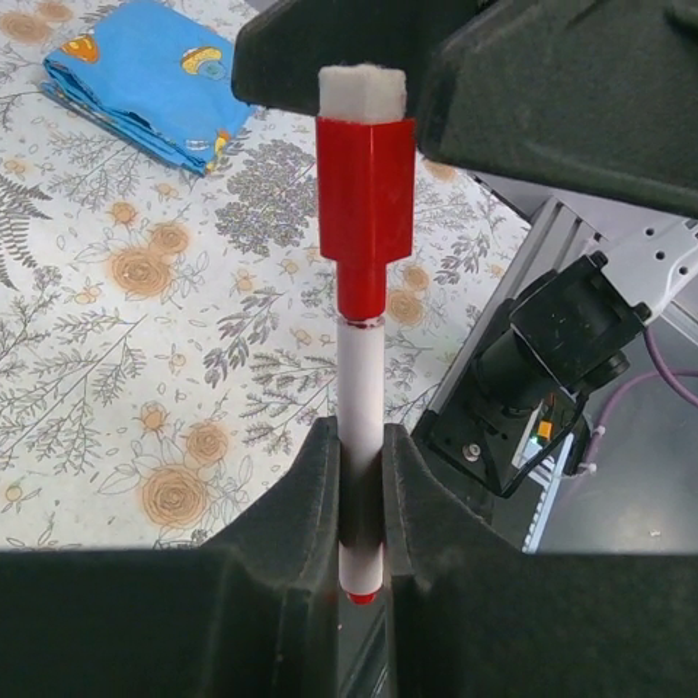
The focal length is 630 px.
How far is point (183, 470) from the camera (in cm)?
39.8
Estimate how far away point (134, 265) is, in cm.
45.9
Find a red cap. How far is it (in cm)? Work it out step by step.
Position in the image: (367, 151)
Opposite edges: (366, 125), (366, 319)
Size in the image = 319 − 125 = 194 px
Actual size ≈ 3.2 cm
Distance from the camera = focal length × actual size ÷ size in the image = 630 × 3.2 ÷ 194 = 10.4 cm
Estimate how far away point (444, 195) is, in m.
0.67
